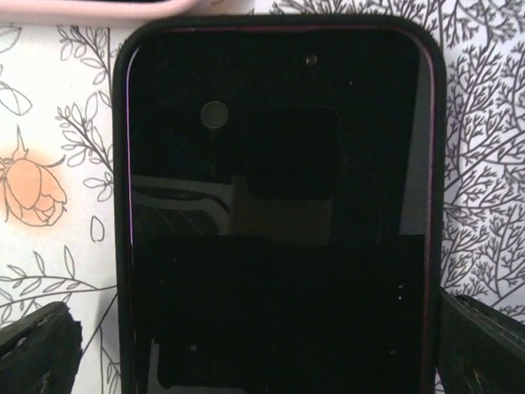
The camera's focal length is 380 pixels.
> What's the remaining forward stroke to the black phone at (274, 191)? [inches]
0.5 in along the approach axis.
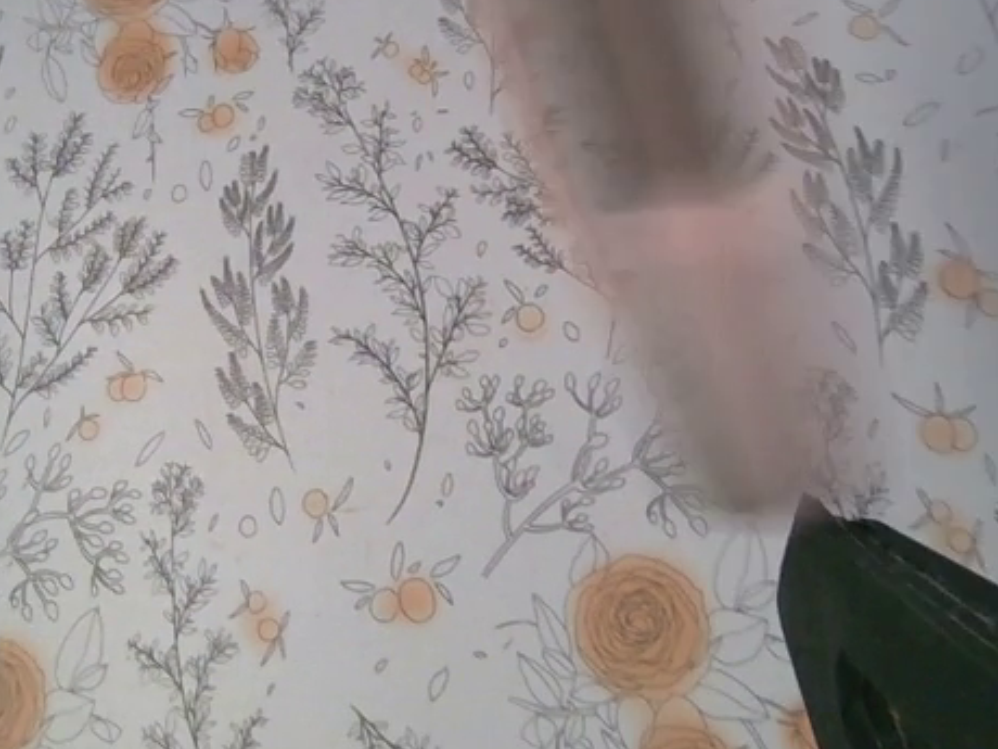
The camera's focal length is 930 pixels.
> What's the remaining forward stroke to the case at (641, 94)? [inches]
9.3 in along the approach axis.
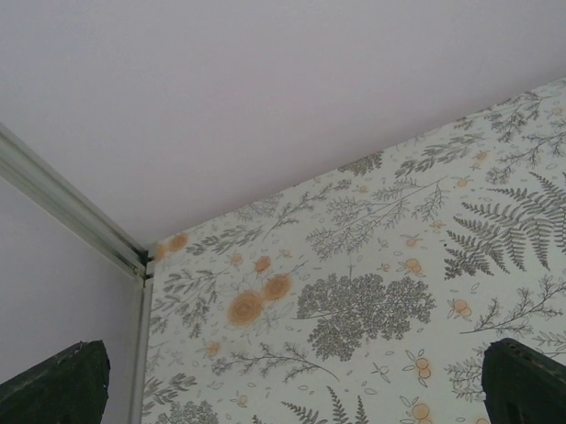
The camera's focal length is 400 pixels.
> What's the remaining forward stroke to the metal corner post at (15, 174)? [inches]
12.8 in along the approach axis.
